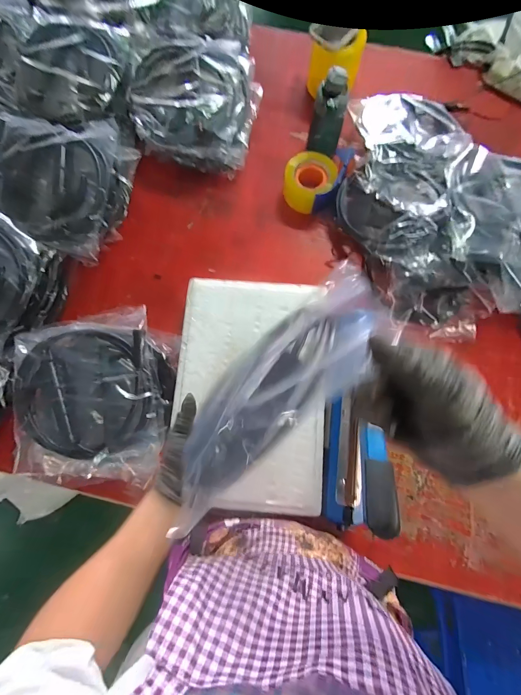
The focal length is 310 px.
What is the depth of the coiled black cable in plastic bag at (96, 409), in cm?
57.4
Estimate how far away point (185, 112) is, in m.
0.679
